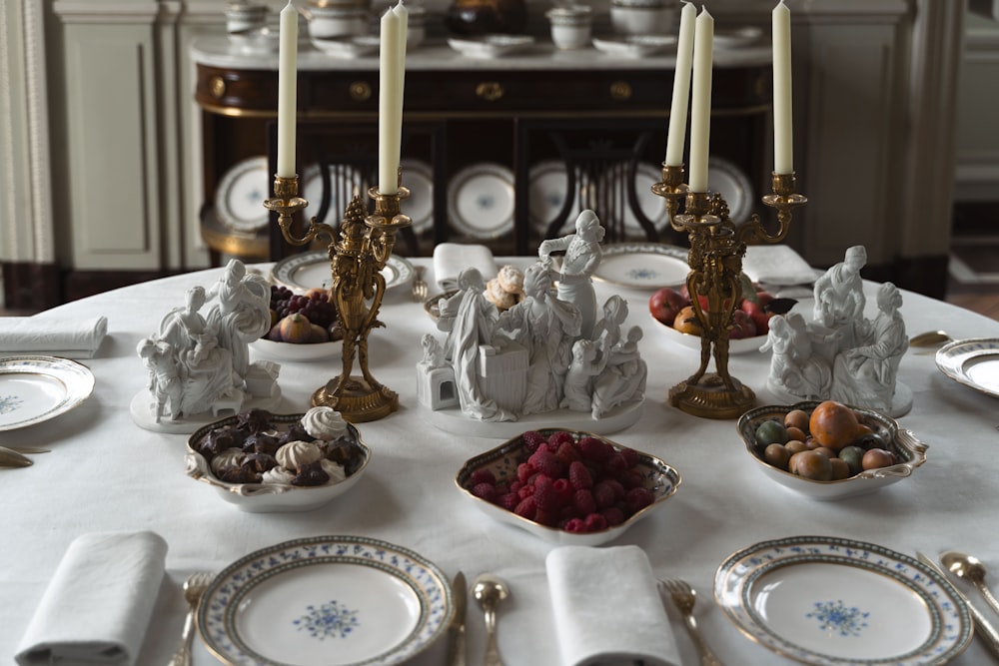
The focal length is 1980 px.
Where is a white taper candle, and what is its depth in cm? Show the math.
Location: (701, 100)
Edges: (697, 190), (703, 8)
Size in pixels = √((703 - 697)² + (190 - 8)²) = 182 px
True size ≈ 22.5 cm
Depth = focal length · true size / size in pixels = 1980 · 22.5 / 182 = 244.8 cm
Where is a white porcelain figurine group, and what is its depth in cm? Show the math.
Location: (534, 342)
Edges: (419, 380), (626, 311)
Size in pixels = √((626 - 419)² + (380 - 311)²) = 218 px
True size ≈ 27.1 cm
Depth = focal length · true size / size in pixels = 1980 · 27.1 / 218 = 246.1 cm
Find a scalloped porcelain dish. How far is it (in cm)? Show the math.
Location: (508, 466)
Edges: (455, 482), (670, 496)
Size in pixels = √((670 - 455)² + (496 - 482)²) = 215 px
True size ≈ 24.9 cm
Depth = focal length · true size / size in pixels = 1980 · 24.9 / 215 = 229.3 cm
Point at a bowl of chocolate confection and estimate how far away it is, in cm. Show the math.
Location: (279, 458)
Edges: (185, 460), (369, 456)
Size in pixels = √((369 - 185)² + (460 - 456)²) = 184 px
True size ≈ 21.0 cm
Depth = focal length · true size / size in pixels = 1980 · 21.0 / 184 = 226.0 cm
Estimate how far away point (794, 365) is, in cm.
251.5
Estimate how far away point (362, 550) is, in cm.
213.4
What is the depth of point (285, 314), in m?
2.753
